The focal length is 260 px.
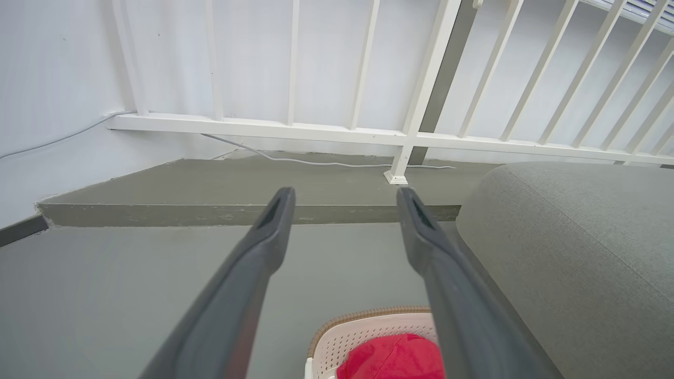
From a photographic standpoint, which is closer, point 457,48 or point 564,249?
point 564,249

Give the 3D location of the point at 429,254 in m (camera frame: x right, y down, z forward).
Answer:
(0.028, 0.022, 0.076)

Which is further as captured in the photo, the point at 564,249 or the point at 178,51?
the point at 178,51

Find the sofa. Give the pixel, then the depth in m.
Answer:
[568, 247], 0.427 m

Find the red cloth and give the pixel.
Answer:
[395, 357]

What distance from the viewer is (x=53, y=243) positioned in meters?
0.58

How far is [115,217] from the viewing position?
25.18 inches

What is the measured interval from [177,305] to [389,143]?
0.69 m

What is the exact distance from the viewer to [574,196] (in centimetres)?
47.4

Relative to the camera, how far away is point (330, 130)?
754 millimetres

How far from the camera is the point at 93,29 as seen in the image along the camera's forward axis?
0.53m

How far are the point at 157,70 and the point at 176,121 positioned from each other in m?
0.15

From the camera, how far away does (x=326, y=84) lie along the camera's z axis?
779mm

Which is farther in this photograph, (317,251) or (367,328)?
(317,251)

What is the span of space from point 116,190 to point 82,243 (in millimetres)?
146

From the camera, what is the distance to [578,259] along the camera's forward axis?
0.41 metres

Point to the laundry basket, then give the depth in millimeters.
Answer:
(368,313), 417 millimeters

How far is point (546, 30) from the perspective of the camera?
32.95 inches

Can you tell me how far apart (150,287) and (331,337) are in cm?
41.9

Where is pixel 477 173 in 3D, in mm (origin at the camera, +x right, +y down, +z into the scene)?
(585, -31, 1061)
